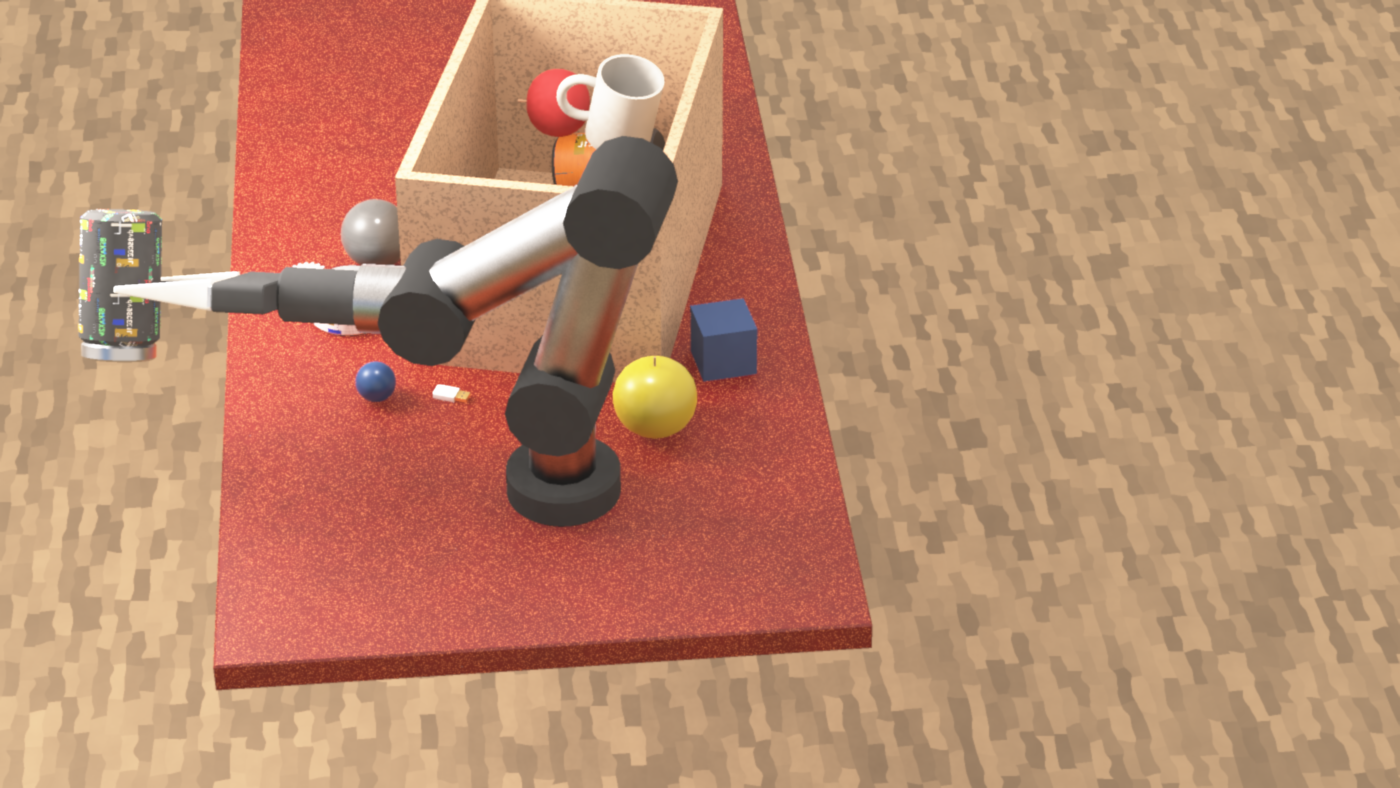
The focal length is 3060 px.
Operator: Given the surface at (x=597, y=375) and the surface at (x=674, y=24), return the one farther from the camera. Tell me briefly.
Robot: The more distant is the surface at (x=674, y=24).
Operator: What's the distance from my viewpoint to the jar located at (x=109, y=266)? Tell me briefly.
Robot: I'd say 285cm.
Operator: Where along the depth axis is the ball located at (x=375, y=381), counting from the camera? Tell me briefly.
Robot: Its depth is about 301cm.
